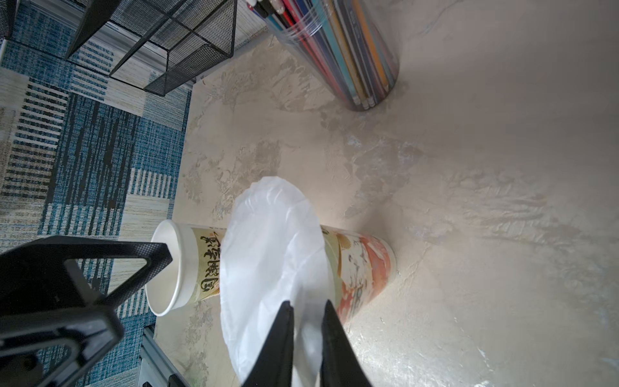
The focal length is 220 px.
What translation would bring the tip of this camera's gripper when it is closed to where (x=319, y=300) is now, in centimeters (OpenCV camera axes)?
(0.6, -0.5, 0.4)

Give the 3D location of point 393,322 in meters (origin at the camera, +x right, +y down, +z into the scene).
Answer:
(0.097, 0.133, 0.238)

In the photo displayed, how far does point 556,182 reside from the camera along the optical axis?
17.8cm

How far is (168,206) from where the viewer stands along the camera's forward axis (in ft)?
2.28

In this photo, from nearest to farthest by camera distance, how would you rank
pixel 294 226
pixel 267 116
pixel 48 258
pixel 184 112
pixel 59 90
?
1. pixel 294 226
2. pixel 48 258
3. pixel 267 116
4. pixel 59 90
5. pixel 184 112

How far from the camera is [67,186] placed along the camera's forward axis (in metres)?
0.53

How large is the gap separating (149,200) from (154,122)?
0.22m

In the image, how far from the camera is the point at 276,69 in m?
0.43

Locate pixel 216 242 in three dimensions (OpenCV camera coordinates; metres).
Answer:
(-0.099, 0.053, 0.242)

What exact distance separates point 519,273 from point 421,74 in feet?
0.70

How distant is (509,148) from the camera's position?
19.9cm

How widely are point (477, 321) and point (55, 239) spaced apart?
0.34 metres

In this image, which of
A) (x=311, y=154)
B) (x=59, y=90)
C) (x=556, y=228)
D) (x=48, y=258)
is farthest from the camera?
(x=59, y=90)

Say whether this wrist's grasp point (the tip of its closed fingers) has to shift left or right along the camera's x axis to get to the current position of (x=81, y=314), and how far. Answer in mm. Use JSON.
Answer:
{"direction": "left", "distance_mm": 99}

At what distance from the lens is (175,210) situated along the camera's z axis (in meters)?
0.63

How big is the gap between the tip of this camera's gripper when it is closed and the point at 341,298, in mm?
39

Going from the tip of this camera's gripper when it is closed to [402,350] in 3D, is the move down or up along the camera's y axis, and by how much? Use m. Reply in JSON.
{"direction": "down", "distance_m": 0.106}

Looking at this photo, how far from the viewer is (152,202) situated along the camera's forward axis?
2.173ft

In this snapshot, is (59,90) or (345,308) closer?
(345,308)

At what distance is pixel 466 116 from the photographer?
0.732ft

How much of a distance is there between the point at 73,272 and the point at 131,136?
607 mm

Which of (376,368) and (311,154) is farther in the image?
(311,154)

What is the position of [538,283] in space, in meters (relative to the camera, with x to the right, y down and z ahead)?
(0.189, 0.070, 0.177)

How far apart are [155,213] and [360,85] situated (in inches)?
27.36

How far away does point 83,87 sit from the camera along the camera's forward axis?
0.54m

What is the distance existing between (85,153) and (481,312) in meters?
0.82
